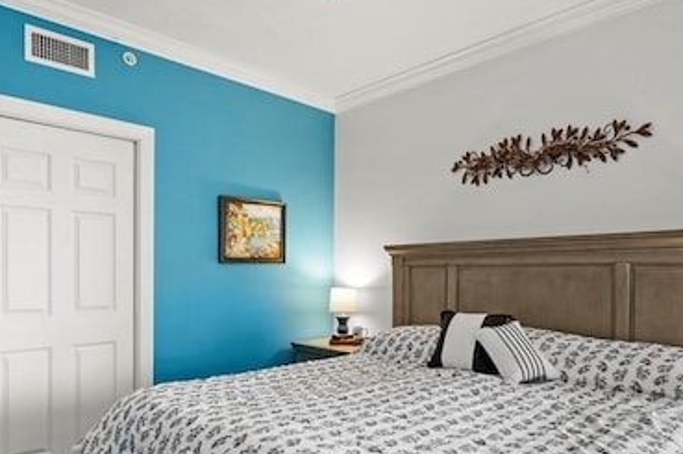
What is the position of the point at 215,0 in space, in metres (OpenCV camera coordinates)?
(-0.65, -1.15, 2.84)

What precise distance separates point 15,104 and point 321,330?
2.47 meters

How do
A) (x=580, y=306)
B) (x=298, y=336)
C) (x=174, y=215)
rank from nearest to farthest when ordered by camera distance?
(x=580, y=306), (x=174, y=215), (x=298, y=336)

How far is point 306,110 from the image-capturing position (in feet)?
13.5

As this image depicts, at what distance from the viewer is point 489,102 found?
3.30 m

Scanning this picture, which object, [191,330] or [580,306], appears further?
[191,330]

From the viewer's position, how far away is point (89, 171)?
296cm

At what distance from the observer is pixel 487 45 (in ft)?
10.7

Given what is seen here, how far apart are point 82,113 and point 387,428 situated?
2.45m

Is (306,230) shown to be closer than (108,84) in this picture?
No

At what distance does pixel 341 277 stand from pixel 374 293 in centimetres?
38

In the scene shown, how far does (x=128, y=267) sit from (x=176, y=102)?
3.55 feet

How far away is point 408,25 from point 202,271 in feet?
6.45

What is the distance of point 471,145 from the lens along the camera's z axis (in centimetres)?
338

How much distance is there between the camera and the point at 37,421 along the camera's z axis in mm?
2656

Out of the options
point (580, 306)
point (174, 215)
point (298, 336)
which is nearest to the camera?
point (580, 306)

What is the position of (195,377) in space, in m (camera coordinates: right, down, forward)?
(-0.96, 1.00, 3.27)

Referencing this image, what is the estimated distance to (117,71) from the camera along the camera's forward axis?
3105 mm

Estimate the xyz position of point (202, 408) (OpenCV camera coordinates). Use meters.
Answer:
(-0.47, 0.62, 1.67)

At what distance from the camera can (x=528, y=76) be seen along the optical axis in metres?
3.12

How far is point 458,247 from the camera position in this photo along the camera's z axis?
127 inches

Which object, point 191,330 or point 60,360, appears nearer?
point 60,360

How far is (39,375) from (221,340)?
109cm
